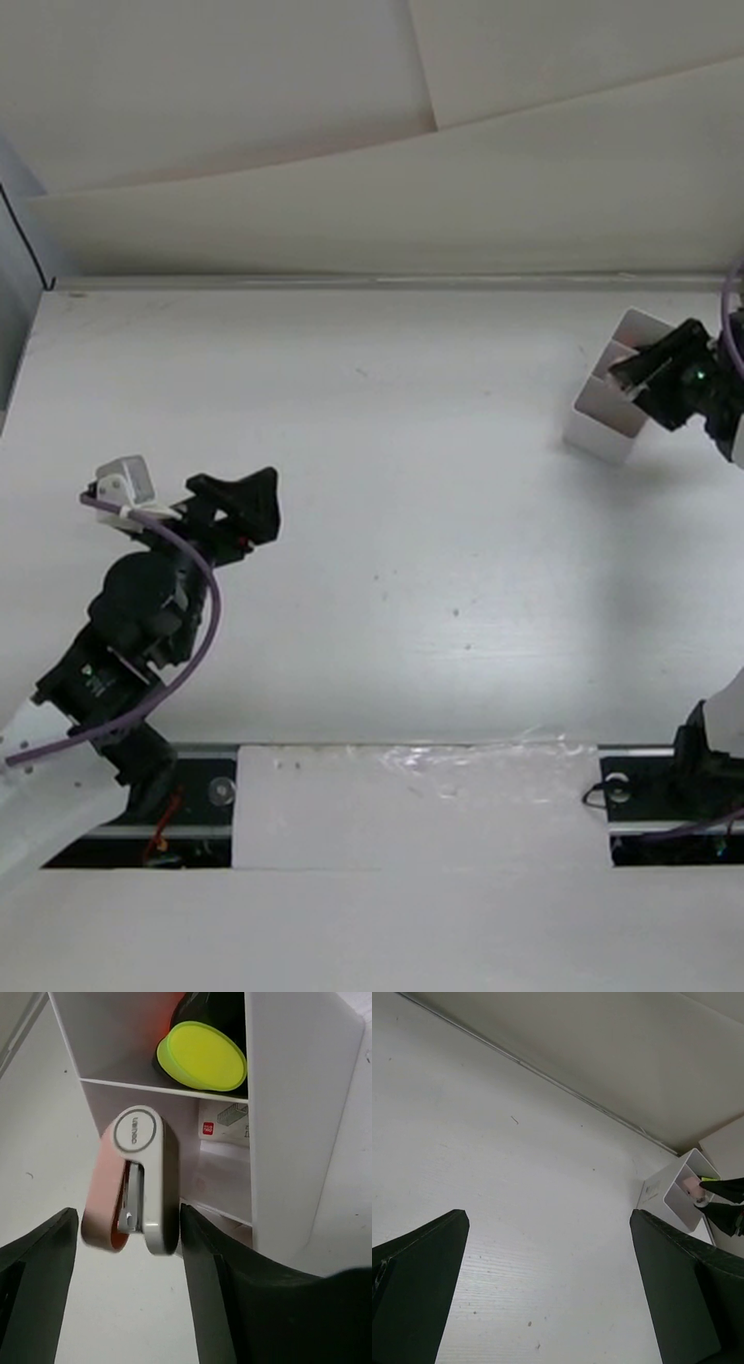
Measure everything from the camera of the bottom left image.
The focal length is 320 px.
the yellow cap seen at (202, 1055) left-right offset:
Right: 23 mm.
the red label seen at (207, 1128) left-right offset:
Right: 53 mm.
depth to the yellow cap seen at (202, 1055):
93 mm.
